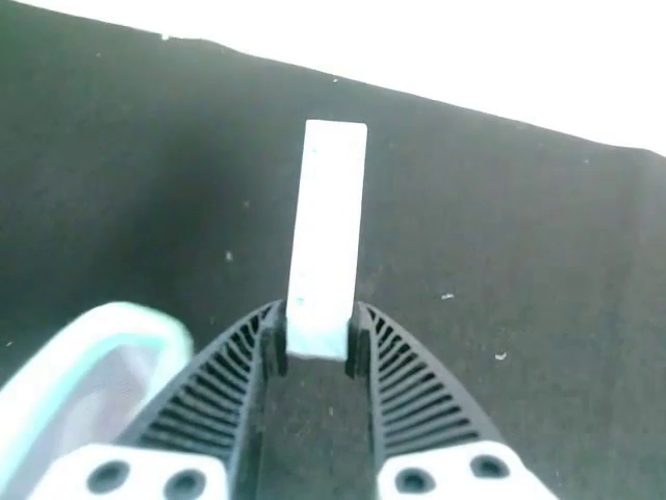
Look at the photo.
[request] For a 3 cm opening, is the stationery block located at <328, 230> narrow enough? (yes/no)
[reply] yes
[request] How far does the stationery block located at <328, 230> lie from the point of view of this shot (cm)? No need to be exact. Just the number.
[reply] 14
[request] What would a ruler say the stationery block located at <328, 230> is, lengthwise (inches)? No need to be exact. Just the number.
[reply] 3
